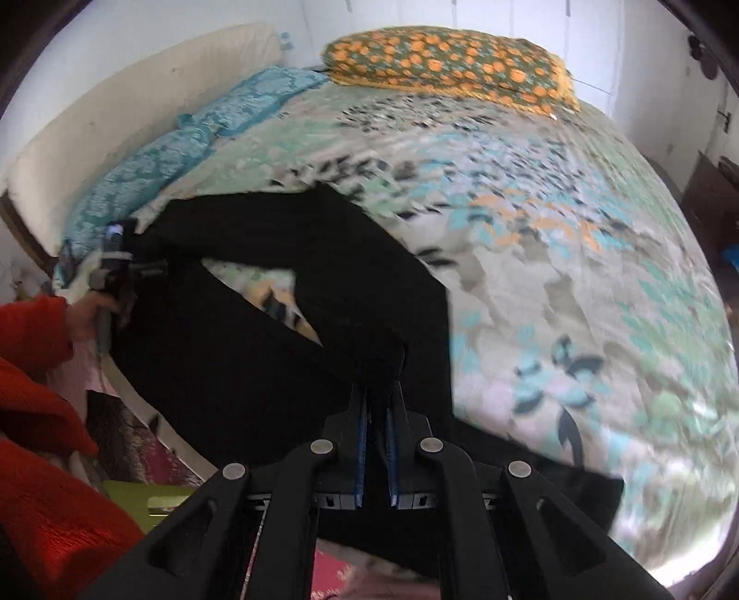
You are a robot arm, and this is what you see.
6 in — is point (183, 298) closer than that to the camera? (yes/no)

no

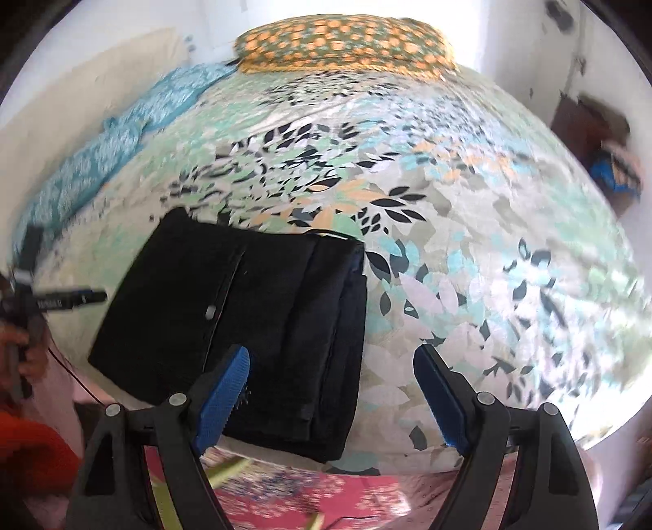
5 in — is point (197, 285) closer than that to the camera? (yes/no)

no

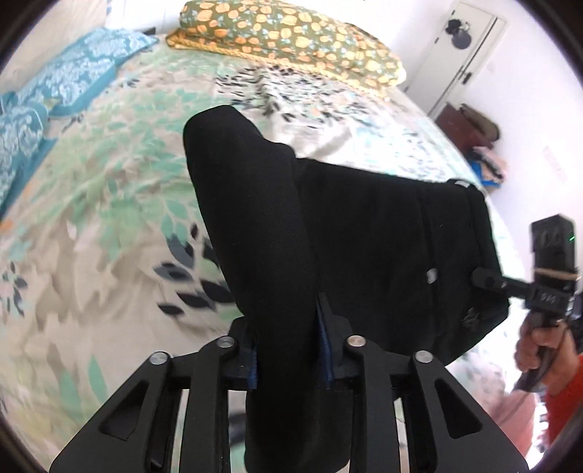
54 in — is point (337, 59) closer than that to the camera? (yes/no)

yes

